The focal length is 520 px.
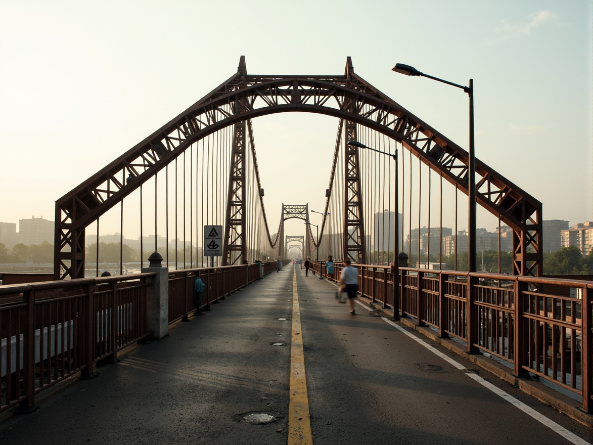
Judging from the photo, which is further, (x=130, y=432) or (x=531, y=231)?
(x=531, y=231)

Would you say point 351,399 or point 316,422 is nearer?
point 316,422

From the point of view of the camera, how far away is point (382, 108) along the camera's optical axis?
25549 mm

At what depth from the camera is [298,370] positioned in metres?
6.82

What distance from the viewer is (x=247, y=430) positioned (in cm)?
438

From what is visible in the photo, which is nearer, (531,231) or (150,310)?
(150,310)

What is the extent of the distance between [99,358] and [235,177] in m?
31.7

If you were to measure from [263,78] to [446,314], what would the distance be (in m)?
22.2

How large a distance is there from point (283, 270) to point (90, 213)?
194 feet

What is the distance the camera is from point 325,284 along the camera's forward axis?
31.9 meters

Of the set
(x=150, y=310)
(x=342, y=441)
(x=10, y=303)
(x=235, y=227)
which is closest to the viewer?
(x=342, y=441)

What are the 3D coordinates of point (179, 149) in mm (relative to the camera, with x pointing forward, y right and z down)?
(23950, -5389, -3357)

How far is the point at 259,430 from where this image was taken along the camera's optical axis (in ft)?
14.4

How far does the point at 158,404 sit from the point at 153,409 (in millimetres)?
176

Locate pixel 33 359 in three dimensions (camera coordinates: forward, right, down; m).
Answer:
(5.10, -2.58, 1.34)

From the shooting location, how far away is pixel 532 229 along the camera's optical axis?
21599 millimetres

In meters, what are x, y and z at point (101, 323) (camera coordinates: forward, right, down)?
(6.97, -2.60, 1.36)

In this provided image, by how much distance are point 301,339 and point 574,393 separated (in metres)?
4.54

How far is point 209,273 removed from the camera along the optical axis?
1580 cm

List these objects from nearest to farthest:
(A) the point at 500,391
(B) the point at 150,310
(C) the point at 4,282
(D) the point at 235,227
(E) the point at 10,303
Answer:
(E) the point at 10,303, (A) the point at 500,391, (B) the point at 150,310, (C) the point at 4,282, (D) the point at 235,227

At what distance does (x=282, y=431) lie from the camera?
434 cm

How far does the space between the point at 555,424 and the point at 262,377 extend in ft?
10.6

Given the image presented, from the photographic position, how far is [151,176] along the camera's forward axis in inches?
911
